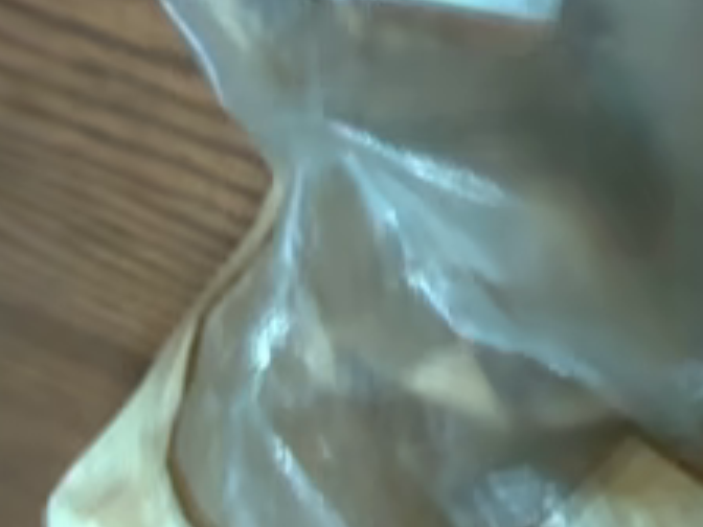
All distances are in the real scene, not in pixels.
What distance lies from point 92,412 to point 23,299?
0.03 m

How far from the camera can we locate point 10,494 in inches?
9.16

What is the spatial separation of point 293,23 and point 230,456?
0.215ft

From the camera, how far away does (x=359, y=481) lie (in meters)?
0.16

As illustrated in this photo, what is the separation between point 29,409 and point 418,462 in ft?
0.33

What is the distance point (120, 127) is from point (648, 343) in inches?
3.87

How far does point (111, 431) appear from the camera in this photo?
7.91 inches

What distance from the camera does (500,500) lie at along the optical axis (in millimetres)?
156

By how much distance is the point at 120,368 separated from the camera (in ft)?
0.67

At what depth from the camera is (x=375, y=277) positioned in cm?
15.3

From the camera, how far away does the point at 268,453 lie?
0.517 ft

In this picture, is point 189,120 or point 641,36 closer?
point 641,36

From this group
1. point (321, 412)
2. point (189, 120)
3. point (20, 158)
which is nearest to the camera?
point (321, 412)

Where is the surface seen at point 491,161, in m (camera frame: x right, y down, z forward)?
(0.020, -0.014, 0.145)

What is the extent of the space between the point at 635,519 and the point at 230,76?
9.2 centimetres

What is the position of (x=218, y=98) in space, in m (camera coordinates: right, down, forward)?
(-0.021, -0.027, 0.172)

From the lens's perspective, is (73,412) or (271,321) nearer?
(271,321)

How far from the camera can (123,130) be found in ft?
0.60

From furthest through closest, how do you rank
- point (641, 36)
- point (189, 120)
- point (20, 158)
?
point (20, 158) > point (189, 120) > point (641, 36)

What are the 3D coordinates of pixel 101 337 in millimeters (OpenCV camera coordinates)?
(-48, 15, 203)

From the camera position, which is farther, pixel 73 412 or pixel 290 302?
pixel 73 412

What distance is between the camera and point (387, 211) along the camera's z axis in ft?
0.49

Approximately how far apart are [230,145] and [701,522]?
0.10 meters
